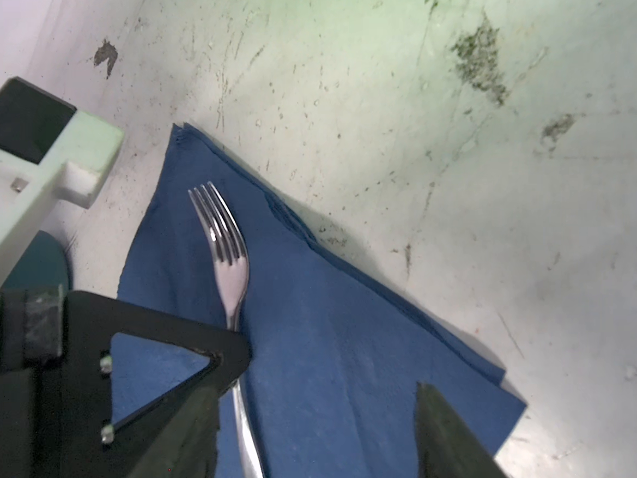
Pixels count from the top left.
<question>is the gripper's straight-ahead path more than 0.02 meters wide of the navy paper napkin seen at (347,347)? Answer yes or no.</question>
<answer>Yes.</answer>
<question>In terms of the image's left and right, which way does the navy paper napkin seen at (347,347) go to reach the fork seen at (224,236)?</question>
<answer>Left.</answer>
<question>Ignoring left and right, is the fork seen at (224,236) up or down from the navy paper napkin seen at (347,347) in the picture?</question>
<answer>Up.</answer>
